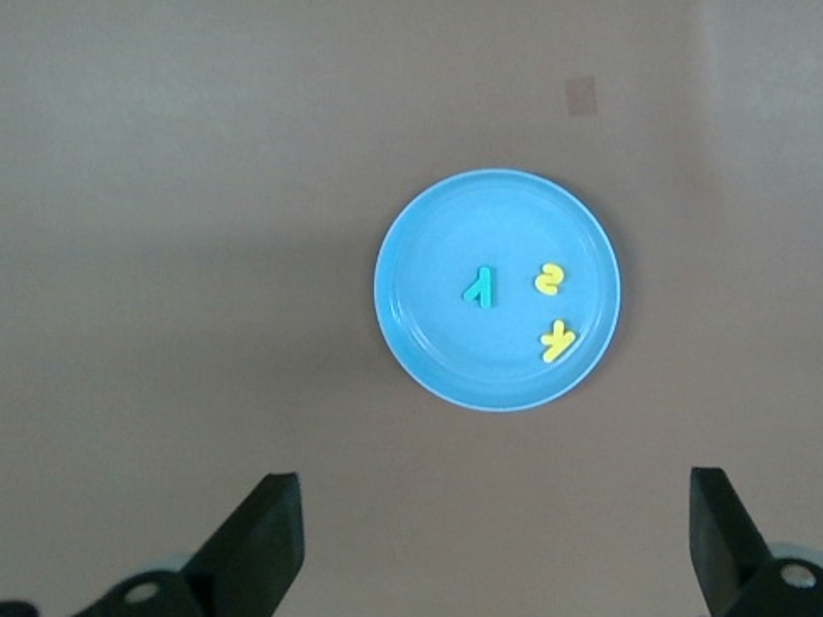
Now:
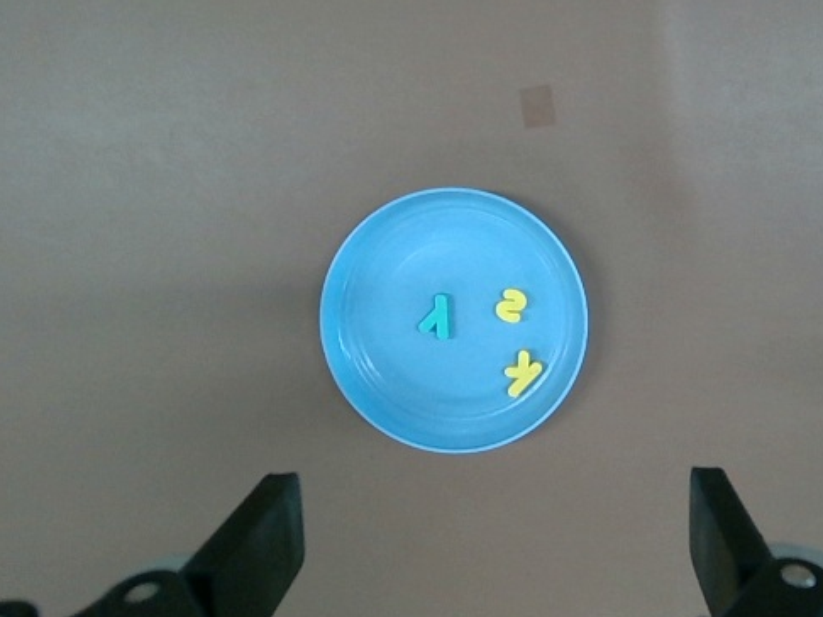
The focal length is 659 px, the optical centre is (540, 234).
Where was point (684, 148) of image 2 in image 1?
[715, 140]
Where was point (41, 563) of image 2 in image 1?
[112, 495]
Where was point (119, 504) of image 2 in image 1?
[182, 446]
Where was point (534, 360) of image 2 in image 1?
[568, 329]
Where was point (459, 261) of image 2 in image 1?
[503, 237]
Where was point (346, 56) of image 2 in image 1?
[404, 42]
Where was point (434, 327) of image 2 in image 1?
[478, 296]
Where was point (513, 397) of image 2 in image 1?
[547, 362]
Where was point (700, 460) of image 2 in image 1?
[714, 425]
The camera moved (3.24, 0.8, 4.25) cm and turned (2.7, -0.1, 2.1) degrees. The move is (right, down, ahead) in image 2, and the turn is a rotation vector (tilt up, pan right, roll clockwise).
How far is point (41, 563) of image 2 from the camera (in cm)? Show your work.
In image 1: (112, 495)
Lens distortion: small
With the camera's turn undone = (112, 495) rotated by (-2.7, 0.1, -2.1) degrees = (115, 547)
Parallax in x = 115 - 41 = 74 px
Pixels from centre = 115 - 540 = -425 px
Depth = (focal length * move right - pixels from centre * move ahead) / parallax = (659 * 3.24 - (-425) * 4.25) / 74 = (2135.16 - (-1806.25)) / 74 = 3941.41 / 74 = 53.3 cm
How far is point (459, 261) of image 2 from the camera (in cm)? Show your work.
In image 1: (503, 237)
Lens distortion: small
With the camera's turn undone = (503, 237) rotated by (-2.7, 0.1, -2.1) degrees = (505, 269)
Parallax in x = 505 - 459 = 46 px
Pixels from centre = 505 - 540 = -35 px
Depth = (focal length * move right - pixels from centre * move ahead) / parallax = (659 * 3.24 - (-35) * 4.25) / 46 = (2135.16 - (-148.75)) / 46 = 2283.91 / 46 = 49.7 cm
